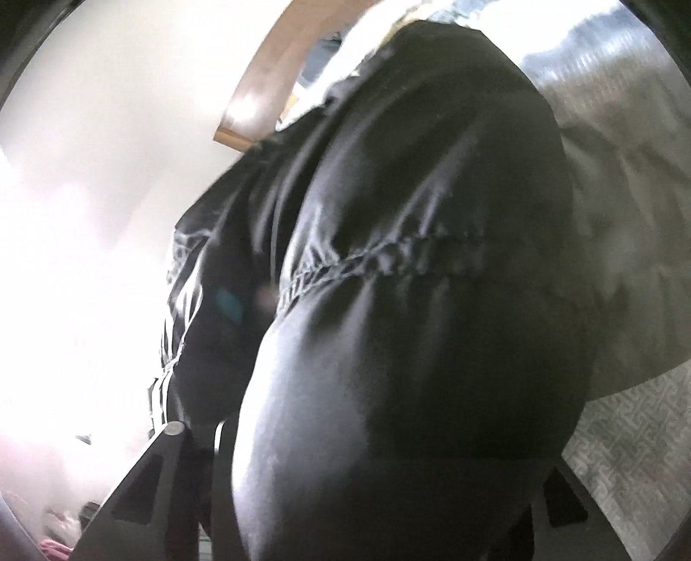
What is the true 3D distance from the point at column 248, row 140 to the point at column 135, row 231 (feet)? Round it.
~3 feet
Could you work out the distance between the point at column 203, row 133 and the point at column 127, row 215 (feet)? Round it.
~3 feet
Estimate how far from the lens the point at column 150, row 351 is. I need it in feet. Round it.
~4 feet
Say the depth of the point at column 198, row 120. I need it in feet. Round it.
~5 feet
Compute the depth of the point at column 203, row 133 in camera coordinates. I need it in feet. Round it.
~5 feet
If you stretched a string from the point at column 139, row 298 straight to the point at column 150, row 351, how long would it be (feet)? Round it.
~1 foot
